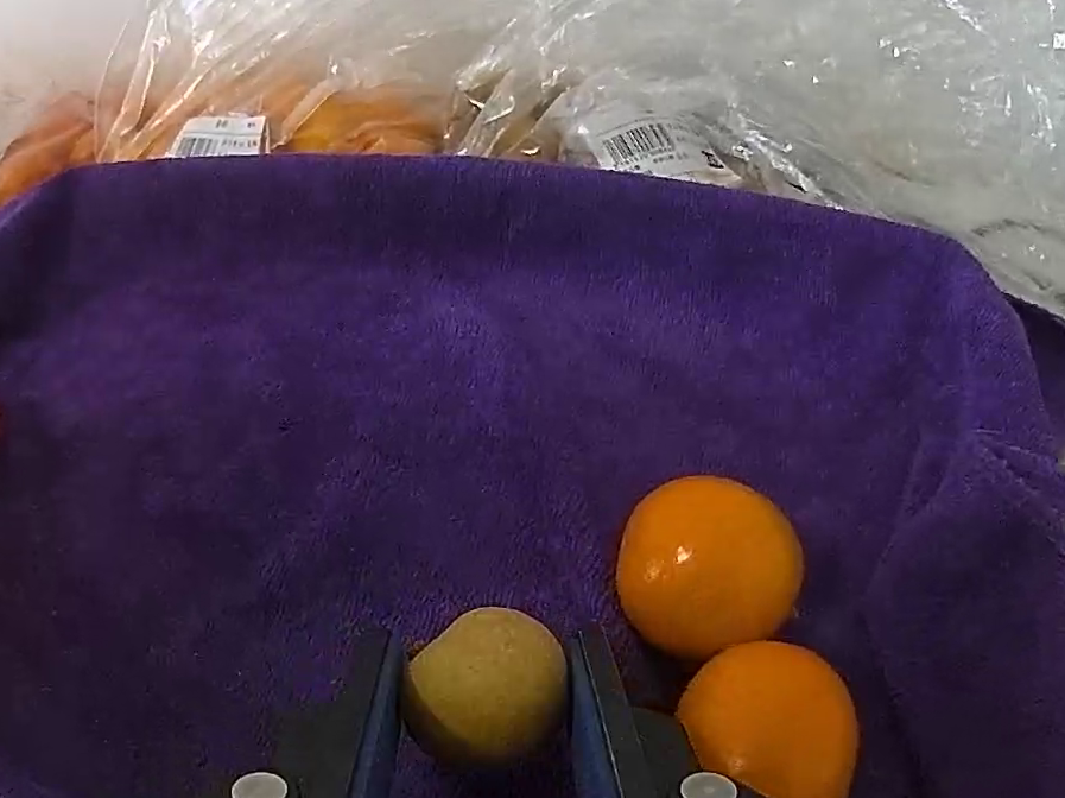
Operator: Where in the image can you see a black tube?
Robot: black tube not found
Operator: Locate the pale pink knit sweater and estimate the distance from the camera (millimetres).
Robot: no pale pink knit sweater visible
